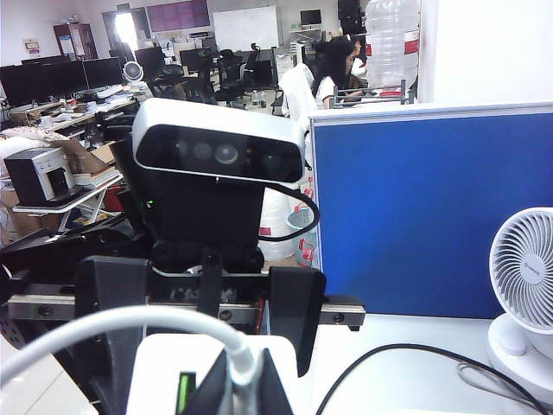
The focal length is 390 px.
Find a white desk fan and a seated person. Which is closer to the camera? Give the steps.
White desk fan: pixel (524, 277), depth ≈ 58.4 cm
Seated person: pixel (340, 64), depth ≈ 252.4 cm
Depths: 58.4 < 252.4
Answer: white desk fan
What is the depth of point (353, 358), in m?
0.69
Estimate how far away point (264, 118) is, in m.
0.18
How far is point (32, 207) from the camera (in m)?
2.24
